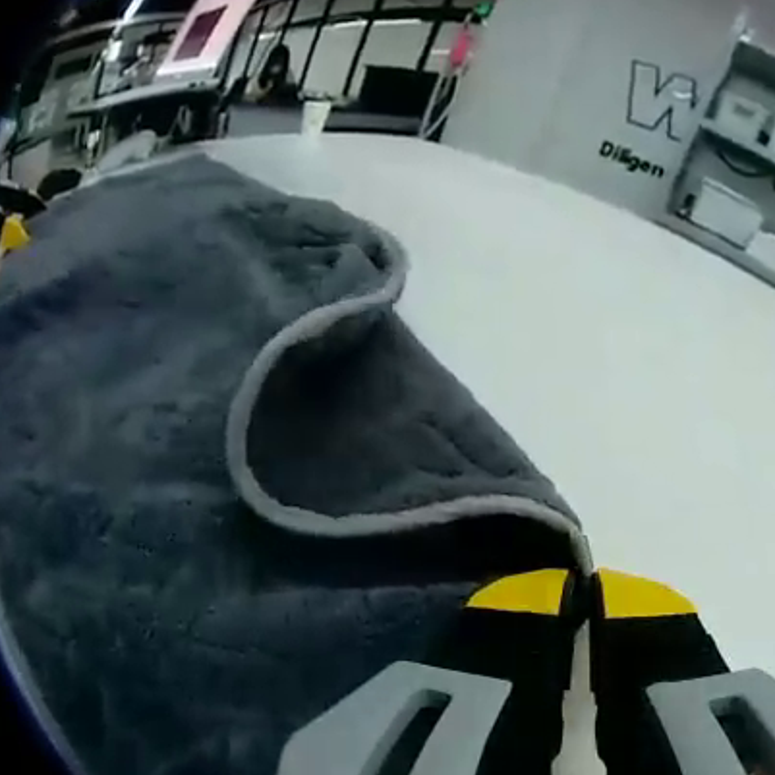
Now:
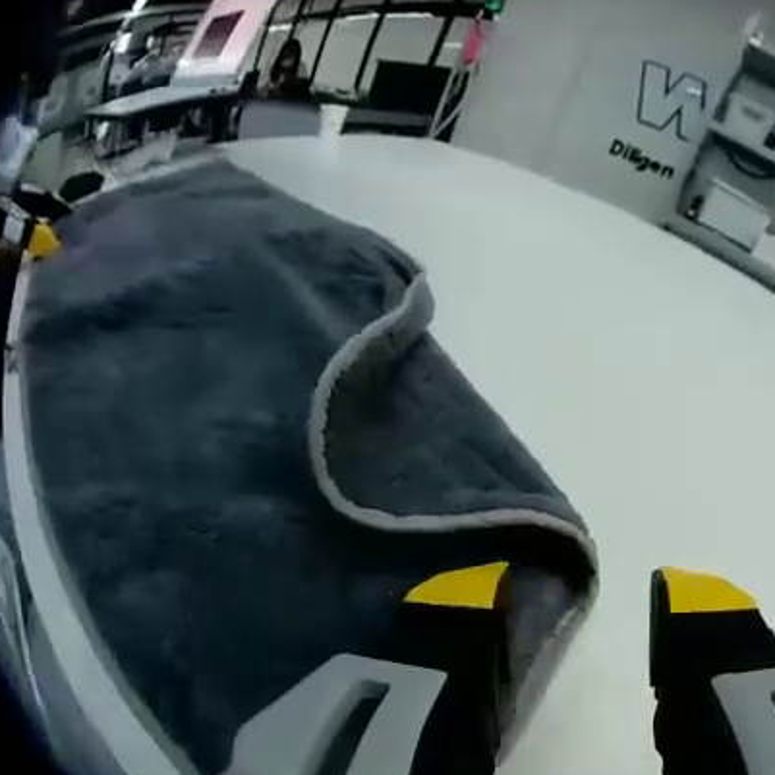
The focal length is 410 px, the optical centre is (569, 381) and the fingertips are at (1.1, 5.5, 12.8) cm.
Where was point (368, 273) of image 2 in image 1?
[322, 244]
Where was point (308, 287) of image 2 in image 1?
[256, 261]
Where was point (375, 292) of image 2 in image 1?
[328, 263]
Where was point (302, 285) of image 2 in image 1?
[250, 259]
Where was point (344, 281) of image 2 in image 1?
[297, 254]
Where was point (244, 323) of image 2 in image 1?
[186, 300]
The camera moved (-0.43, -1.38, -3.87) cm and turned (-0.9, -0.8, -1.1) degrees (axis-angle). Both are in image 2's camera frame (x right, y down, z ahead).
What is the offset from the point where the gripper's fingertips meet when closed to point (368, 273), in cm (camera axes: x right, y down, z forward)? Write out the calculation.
In image 1: (322, 244)
Lens distortion: too large to triangulate
Depth ≈ 26.2 cm
Right of the camera ≈ -14.5 cm
Down from the camera ≈ -7.8 cm
From the fingertips = (right, down, depth) - fingertips = (-14.5, -7.8, 26.2) - (1.1, 5.5, 12.8) = (-15.6, -13.3, 13.4) cm
Between the fingers? no
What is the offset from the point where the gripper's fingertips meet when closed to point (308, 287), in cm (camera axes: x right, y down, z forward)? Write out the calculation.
In image 1: (256, 261)
Lens distortion: too large to triangulate
Depth ≈ 22.7 cm
Right of the camera ≈ -17.4 cm
Down from the camera ≈ -6.3 cm
From the fingertips = (right, down, depth) - fingertips = (-17.4, -6.3, 22.7) - (1.1, 5.5, 12.8) = (-18.5, -11.8, 9.9) cm
Between the fingers? no
